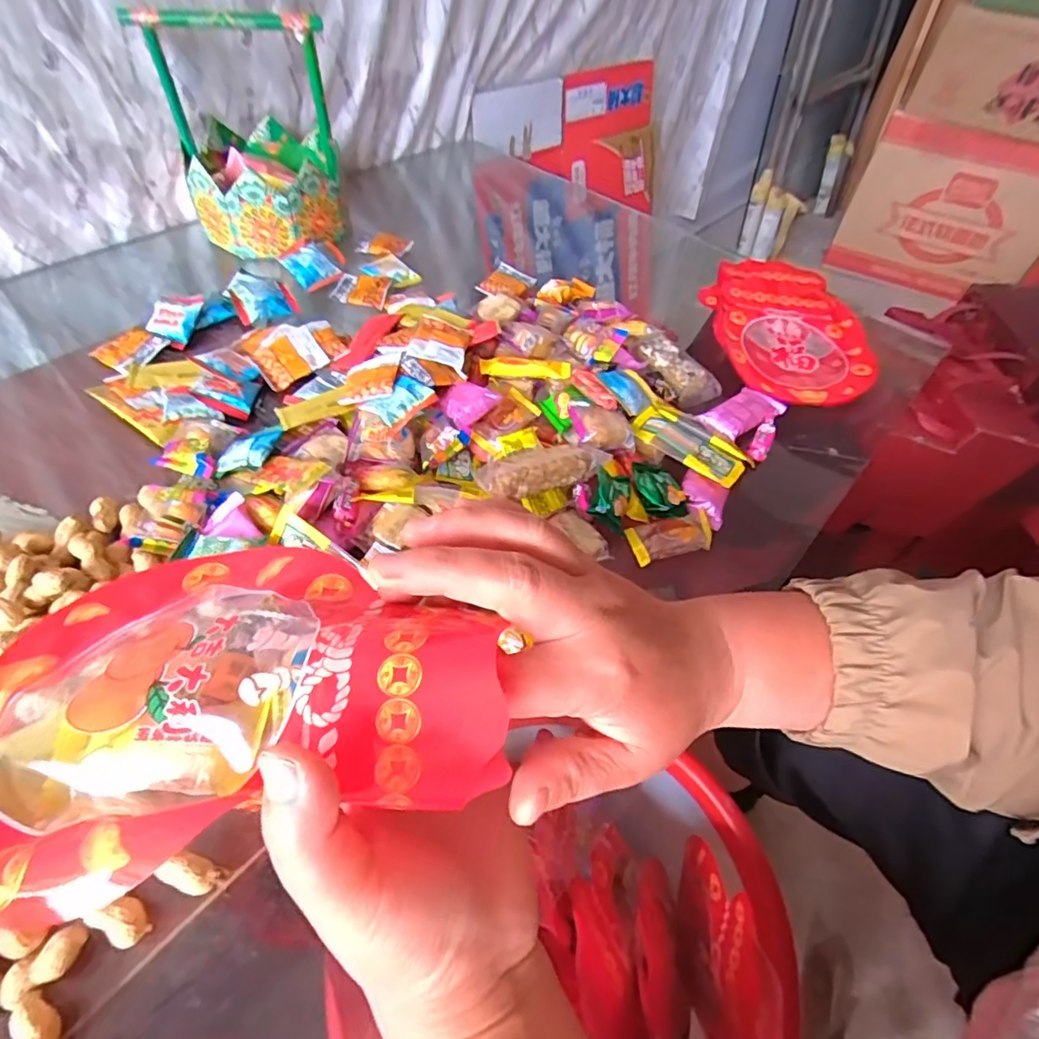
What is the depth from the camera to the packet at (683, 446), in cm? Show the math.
Edge pixels: (640, 413), (742, 474)
Physical size across the line of sight ≈ 10.2 cm
Apparent size = sqrt((742 - 640)^2 + (474 - 413)^2) = 119 px
Focal length ≈ 560 px
Depth = focal length * physical size / apparent size = 560 * 10.2 / 119 = 48.0 cm
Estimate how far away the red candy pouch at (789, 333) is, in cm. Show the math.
Edge pixels: (699, 293), (877, 379)
Physical size across the line of sight ≈ 21.6 cm
Apparent size = sqrt((877 - 699)^2 + (379 - 293)^2) = 198 px
Depth = focal length * physical size / apparent size = 560 * 21.6 / 198 = 61.1 cm
